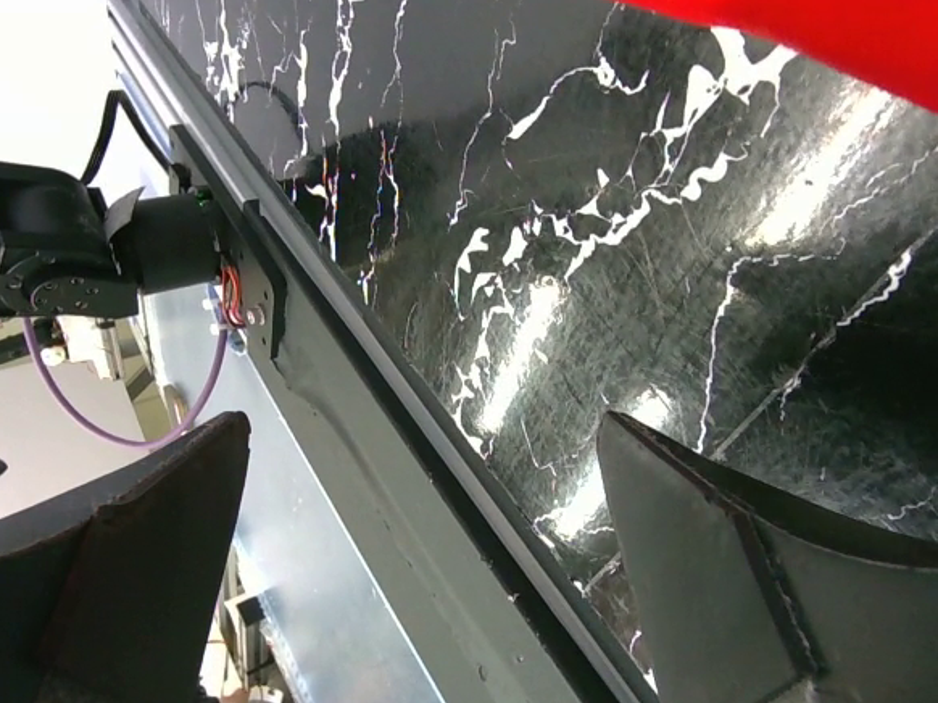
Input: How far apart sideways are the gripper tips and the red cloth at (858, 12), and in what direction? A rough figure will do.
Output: Probably 0.08m to the right.
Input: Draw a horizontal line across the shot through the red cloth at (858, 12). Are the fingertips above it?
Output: No.
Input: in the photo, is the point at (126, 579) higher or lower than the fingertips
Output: In the photo, the point at (126, 579) appears lower than the fingertips.
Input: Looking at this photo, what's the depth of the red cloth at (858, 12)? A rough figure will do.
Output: 0.11m from the camera.
